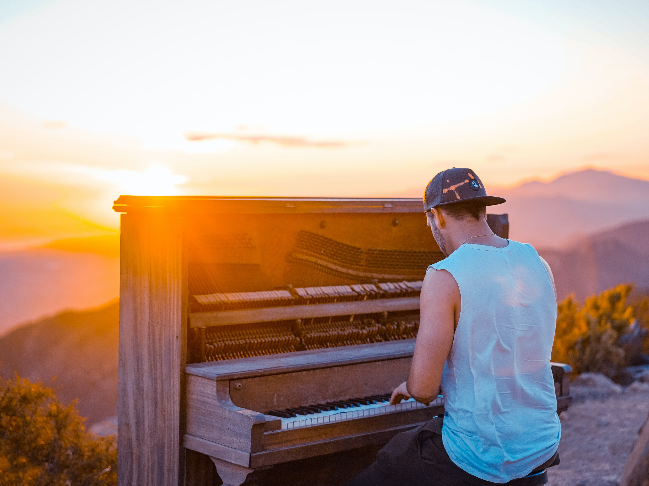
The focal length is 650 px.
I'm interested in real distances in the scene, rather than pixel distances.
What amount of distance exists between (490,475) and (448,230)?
2.89ft

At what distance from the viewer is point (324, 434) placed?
2952mm

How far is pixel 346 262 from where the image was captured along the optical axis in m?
3.81

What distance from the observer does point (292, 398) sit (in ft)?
10.4

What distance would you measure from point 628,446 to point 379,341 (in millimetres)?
4327

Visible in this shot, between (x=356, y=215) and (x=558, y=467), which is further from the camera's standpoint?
(x=558, y=467)

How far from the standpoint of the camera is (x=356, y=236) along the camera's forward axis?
12.7 feet

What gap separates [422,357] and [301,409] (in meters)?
1.05

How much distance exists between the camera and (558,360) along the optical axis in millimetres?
9110

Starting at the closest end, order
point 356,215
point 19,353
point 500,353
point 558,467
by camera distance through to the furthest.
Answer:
point 500,353 < point 356,215 < point 558,467 < point 19,353

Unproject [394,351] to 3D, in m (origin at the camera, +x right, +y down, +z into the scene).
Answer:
(0.38, 0.59, 3.56)

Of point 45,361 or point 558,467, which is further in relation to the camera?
point 45,361

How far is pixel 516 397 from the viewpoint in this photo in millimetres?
2245

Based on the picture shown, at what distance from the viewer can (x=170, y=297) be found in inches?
121

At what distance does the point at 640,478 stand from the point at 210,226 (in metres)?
2.13

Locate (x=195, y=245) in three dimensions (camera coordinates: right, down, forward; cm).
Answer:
(-62, 1, 317)

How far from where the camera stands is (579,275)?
54.7 ft

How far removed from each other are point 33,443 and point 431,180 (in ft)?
11.5

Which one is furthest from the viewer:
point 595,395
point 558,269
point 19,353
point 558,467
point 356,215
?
point 558,269

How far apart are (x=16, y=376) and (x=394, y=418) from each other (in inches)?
109

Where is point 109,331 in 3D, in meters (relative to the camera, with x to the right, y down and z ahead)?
(-3.44, 1.42, 10.59)

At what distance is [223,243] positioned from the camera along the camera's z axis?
129 inches

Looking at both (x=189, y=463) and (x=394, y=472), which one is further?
(x=189, y=463)
